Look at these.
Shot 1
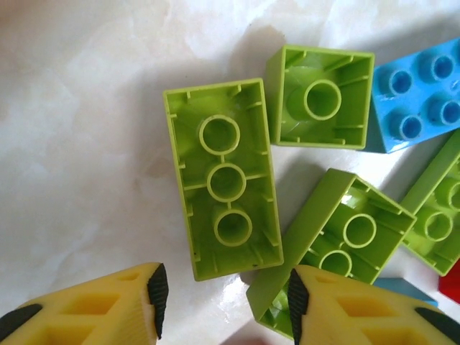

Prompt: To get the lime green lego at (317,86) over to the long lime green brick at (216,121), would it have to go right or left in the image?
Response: Left.

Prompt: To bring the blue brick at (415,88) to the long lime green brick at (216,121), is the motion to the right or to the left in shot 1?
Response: Left.

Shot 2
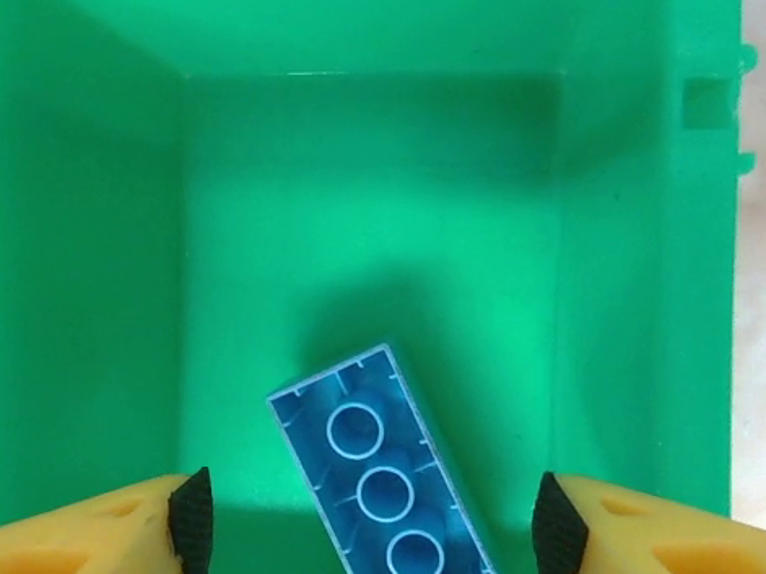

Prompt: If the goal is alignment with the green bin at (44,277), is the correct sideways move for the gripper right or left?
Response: Left.

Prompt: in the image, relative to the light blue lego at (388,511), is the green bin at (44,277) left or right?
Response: Left.

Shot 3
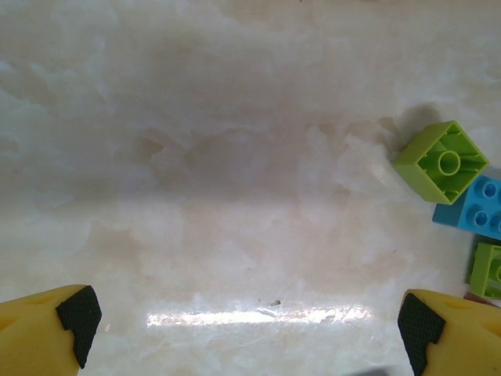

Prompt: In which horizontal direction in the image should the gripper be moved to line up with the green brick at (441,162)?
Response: Right.

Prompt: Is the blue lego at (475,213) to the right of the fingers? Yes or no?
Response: Yes.

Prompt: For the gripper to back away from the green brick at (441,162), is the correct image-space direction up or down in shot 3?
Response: Down.

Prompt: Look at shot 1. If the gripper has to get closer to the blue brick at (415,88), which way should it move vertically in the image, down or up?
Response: Up.

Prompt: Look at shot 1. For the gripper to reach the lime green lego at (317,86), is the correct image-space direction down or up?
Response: Up.

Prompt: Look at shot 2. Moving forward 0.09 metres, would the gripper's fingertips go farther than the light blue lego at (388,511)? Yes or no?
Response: Yes.

